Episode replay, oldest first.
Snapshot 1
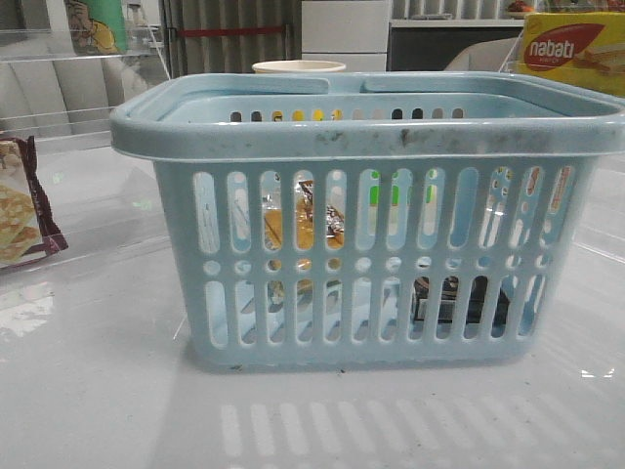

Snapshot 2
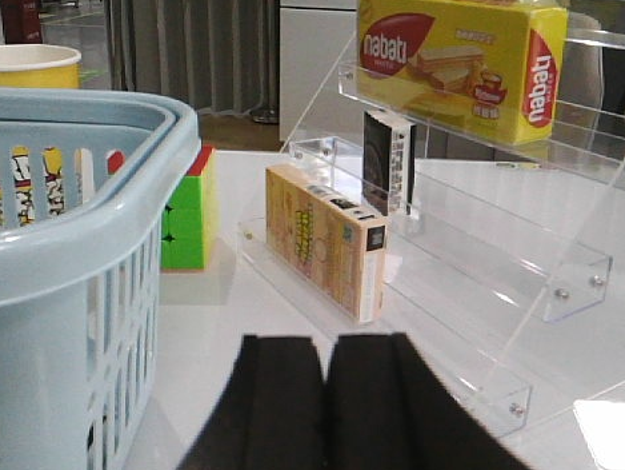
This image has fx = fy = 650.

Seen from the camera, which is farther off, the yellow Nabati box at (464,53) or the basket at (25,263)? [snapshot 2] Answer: yellow Nabati box
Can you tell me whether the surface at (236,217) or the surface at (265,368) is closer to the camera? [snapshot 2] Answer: surface at (265,368)
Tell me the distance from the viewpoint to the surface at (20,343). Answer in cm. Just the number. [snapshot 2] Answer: 22.2
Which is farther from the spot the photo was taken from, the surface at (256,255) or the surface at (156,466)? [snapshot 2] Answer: surface at (256,255)
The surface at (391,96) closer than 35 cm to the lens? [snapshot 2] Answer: Nope.
